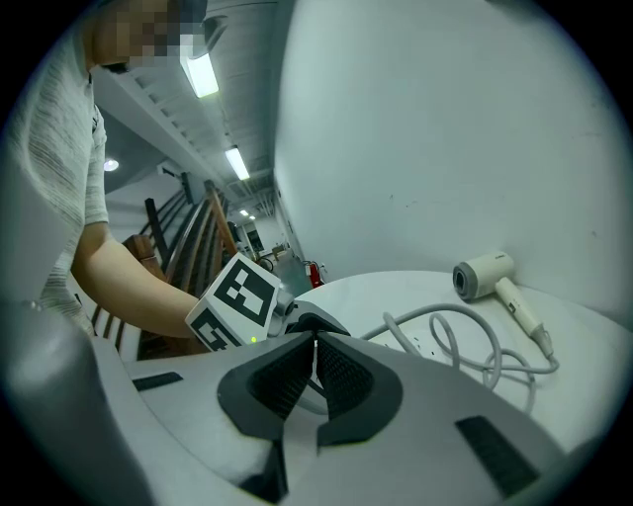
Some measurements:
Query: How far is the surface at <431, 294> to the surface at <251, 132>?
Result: 2.69 meters
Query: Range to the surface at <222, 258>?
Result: 2.11 meters
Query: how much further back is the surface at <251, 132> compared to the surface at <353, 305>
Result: 1.39 meters
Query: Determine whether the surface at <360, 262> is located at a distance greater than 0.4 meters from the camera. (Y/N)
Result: Y
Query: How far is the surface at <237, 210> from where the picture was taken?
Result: 3.58 meters
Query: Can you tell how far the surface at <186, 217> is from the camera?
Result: 2.92 meters
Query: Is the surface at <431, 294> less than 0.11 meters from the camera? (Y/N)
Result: N
